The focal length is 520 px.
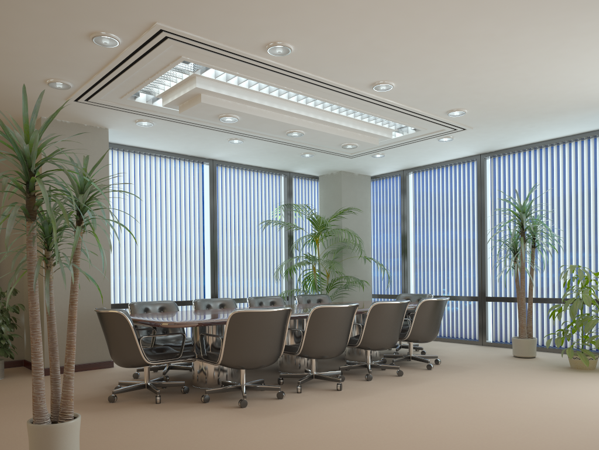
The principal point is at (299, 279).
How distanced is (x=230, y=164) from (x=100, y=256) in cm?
295

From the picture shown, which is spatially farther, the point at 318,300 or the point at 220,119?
the point at 318,300

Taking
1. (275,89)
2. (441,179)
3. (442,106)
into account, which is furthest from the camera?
(441,179)

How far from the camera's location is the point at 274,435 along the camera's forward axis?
3.68 meters

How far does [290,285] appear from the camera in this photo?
9.39m

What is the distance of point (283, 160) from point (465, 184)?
3032 mm

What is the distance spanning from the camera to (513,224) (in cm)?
795

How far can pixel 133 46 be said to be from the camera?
167 inches

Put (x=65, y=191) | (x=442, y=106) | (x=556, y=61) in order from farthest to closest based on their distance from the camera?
(x=442, y=106) > (x=556, y=61) > (x=65, y=191)

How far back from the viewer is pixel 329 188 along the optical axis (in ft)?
31.4

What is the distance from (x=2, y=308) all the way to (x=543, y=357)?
6718 millimetres

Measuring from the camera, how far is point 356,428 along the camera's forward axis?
3.82 m

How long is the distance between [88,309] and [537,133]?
636 centimetres

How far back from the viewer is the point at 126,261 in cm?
750

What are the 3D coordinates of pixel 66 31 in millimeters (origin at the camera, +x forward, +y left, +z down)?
(3991, 1799, -1921)

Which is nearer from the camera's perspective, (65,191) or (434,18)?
(65,191)

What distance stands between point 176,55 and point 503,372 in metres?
4.78

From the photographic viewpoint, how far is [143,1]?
3.57 metres

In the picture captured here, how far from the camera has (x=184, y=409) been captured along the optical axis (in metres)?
4.41

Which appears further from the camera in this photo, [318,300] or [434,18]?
[318,300]

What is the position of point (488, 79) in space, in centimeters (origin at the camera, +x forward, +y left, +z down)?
(507, -186, -197)

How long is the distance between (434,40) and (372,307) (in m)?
2.57

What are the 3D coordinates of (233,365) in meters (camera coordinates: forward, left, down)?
(4.50, 0.58, 0.74)
